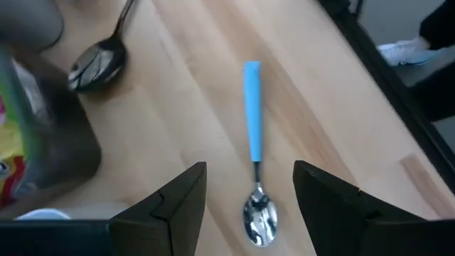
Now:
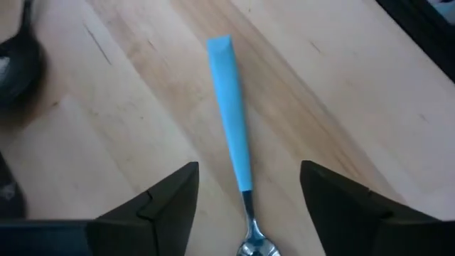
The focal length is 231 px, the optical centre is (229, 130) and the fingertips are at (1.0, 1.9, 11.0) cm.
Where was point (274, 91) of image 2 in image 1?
[281, 99]
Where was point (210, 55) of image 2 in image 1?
[246, 74]
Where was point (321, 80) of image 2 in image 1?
[314, 96]
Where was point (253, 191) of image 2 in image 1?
[260, 162]
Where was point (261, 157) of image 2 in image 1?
[268, 141]
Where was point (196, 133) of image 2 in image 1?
[225, 120]
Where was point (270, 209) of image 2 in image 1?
[270, 175]
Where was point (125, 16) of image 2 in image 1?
[188, 37]
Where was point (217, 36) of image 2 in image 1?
[250, 61]
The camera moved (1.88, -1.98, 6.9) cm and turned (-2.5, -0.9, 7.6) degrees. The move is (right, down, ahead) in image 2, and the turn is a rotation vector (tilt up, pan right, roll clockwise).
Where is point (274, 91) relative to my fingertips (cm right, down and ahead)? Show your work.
Same point in image 1: (281, 99)
Lens distortion: small
With the camera's turn undone = (281, 99) rotated by (2.5, 0.9, -7.6) degrees = (280, 82)
Shift in y = 82 - 91 = -9 px, too small to triangulate
Estimated depth ~ 13.7 cm
Right of the camera = (x - centre x) * depth / focal length = (274 - 229) * 13.7 / 231 = 2.7 cm
Down from the camera = (y - centre y) * depth / focal length = (91 - 130) * 13.7 / 231 = -2.3 cm
From the fingertips = (right, down, depth) - fingertips = (2.7, -2.3, 13.7) - (1.0, 1.9, 11.0) = (1.7, -4.2, 2.7) cm
Between the fingers? no
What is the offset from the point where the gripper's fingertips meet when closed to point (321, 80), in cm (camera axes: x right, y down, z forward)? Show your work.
Same point in image 1: (314, 96)
Lens distortion: small
With the camera's turn undone = (314, 96) rotated by (2.5, 0.9, -7.6) degrees = (313, 74)
Shift in x = 313 - 321 = -8 px, too small to triangulate
Estimated depth ~ 13.5 cm
Right of the camera = (x - centre x) * depth / focal length = (321 - 229) * 13.5 / 231 = 5.4 cm
Down from the camera = (y - centre y) * depth / focal length = (80 - 130) * 13.5 / 231 = -2.9 cm
From the fingertips = (right, down, depth) - fingertips = (5.4, -2.9, 13.5) - (1.0, 1.9, 11.0) = (4.4, -4.8, 2.5) cm
Between the fingers? no
